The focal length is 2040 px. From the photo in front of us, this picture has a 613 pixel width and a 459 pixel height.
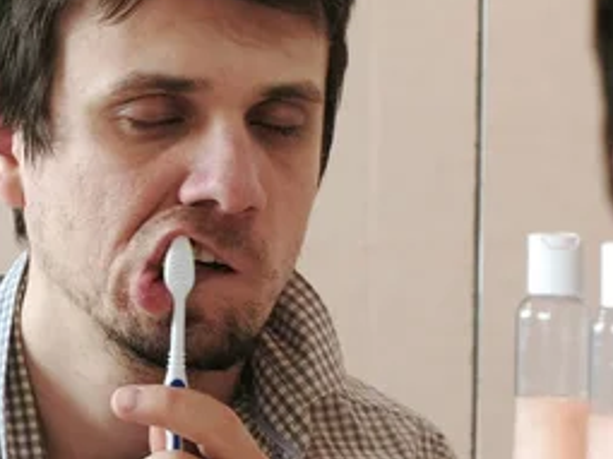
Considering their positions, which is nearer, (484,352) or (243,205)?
(484,352)

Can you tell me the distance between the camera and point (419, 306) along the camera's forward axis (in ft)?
6.62

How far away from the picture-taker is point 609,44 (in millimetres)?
529

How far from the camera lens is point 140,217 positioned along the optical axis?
1.23m

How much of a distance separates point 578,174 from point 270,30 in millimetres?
441

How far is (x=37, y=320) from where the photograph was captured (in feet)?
4.25

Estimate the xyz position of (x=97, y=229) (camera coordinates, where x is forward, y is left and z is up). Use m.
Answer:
(1.24, 0.13, 0.00)

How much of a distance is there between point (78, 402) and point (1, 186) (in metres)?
0.18

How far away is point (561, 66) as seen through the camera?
2.59 feet

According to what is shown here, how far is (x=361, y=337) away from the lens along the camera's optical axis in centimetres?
200

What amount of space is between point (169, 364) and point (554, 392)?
1.26ft

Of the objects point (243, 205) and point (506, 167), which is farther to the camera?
point (243, 205)

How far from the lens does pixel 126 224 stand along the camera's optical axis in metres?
1.24

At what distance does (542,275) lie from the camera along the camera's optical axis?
845 millimetres

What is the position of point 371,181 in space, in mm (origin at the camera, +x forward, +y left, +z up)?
(1992, -63, 47)

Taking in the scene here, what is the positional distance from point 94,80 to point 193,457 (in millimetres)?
257

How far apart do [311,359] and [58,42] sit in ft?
0.85

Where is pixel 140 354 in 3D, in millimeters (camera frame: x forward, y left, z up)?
(1261, 102, -77)

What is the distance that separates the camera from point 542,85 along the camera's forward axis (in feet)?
2.60

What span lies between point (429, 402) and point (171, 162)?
844mm
